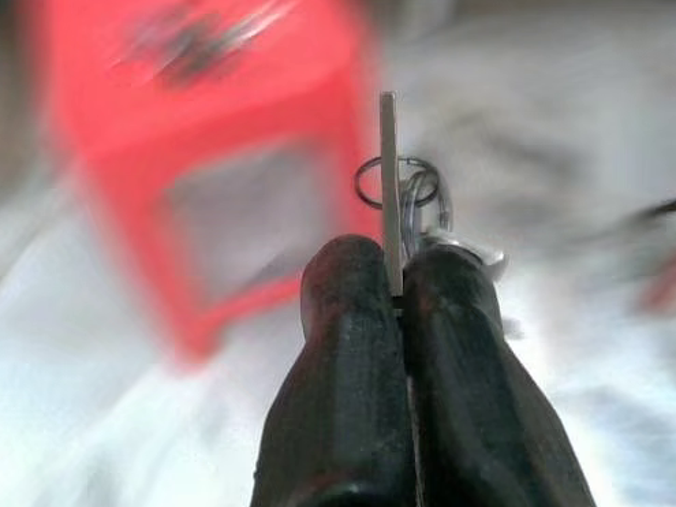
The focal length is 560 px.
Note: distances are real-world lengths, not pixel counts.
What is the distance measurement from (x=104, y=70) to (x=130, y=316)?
46.5 centimetres

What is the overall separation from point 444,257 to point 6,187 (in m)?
1.03

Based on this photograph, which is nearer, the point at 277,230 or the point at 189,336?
the point at 189,336

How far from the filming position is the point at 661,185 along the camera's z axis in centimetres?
91.9

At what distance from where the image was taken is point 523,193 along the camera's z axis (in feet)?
3.04

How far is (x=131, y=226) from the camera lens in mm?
529

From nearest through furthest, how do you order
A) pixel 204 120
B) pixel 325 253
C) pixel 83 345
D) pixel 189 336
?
pixel 325 253, pixel 204 120, pixel 189 336, pixel 83 345

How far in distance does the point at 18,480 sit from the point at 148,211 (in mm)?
495

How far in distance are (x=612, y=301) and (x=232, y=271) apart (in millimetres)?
592

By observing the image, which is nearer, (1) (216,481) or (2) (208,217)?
(1) (216,481)

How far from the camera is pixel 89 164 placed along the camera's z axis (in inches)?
18.15

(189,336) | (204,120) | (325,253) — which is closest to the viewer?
(325,253)

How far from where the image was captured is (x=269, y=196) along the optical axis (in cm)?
94.9

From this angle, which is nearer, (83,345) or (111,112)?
(111,112)

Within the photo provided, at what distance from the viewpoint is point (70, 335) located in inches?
33.81

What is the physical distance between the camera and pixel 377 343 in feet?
0.23

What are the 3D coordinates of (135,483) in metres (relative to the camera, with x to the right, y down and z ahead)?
(-0.271, 0.308, 0.751)

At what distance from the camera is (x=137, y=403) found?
2.634ft

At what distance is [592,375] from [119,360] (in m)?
0.69

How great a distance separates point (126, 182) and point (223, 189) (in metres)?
0.48

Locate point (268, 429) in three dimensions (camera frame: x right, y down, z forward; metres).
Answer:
(-0.008, 0.021, 0.066)

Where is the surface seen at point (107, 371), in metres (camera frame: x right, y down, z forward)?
(-0.340, 0.174, 0.829)

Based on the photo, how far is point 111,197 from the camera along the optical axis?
49.0 centimetres
